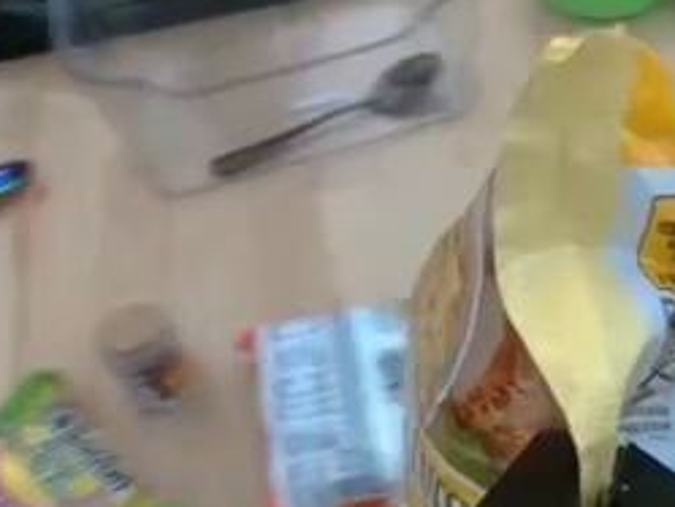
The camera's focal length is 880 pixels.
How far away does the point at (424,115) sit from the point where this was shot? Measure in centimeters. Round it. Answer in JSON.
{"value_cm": 62}
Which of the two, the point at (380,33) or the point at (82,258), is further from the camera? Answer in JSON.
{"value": "point at (380,33)"}
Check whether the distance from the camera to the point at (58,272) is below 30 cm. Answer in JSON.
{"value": false}
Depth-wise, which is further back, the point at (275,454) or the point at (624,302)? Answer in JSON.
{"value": "point at (275,454)"}
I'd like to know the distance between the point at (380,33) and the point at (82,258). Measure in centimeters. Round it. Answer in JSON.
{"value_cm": 27}
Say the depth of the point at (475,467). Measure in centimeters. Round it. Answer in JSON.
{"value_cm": 11}
